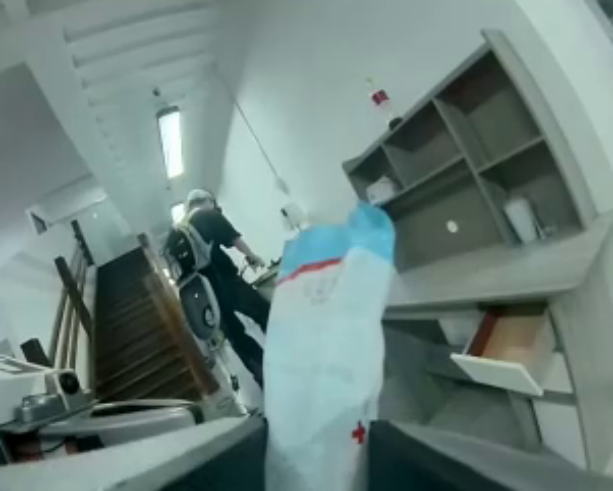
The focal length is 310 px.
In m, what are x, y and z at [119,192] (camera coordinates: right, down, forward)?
(-2.192, -0.641, 3.309)

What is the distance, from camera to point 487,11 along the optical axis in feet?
2.38

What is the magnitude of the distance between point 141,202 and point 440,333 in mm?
4034

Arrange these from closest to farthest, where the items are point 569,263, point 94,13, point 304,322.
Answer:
point 304,322 < point 569,263 < point 94,13

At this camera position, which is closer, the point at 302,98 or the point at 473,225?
the point at 473,225

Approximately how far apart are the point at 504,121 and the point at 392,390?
1193 mm

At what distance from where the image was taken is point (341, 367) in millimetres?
89

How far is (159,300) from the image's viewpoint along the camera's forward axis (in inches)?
109.68

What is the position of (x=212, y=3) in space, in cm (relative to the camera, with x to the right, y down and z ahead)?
(-69.7, -179.2, 192.8)

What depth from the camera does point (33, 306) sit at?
9.569 feet

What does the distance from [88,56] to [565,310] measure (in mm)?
2833

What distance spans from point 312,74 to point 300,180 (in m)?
0.78

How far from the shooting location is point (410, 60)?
1.04m

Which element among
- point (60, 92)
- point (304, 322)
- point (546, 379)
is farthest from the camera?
point (60, 92)

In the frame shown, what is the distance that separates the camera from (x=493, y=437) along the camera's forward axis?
100.2 cm

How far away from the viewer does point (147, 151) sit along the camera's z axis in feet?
10.52

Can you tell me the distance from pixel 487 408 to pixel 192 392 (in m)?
2.63

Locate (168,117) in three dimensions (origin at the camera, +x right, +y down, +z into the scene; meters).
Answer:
(-1.146, -1.071, 2.364)

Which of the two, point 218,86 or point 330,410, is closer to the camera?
point 330,410

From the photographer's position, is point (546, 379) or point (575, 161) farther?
point (575, 161)

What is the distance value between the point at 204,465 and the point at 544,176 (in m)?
1.10

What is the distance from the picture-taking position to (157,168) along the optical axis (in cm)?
362.4

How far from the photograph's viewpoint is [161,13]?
1.78 metres
